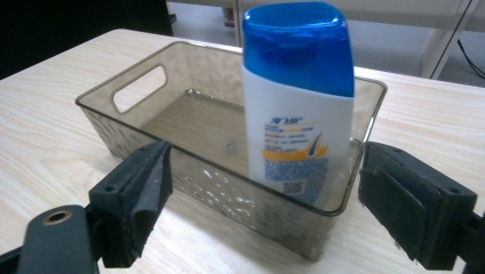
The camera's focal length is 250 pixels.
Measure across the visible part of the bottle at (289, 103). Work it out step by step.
Actual size ≈ 5.1 cm
Endpoints: (245, 103), (352, 103)
Size in the image = 352 - 245 = 107 px
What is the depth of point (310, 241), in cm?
16.8
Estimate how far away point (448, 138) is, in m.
0.268
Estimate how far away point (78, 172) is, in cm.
27.9
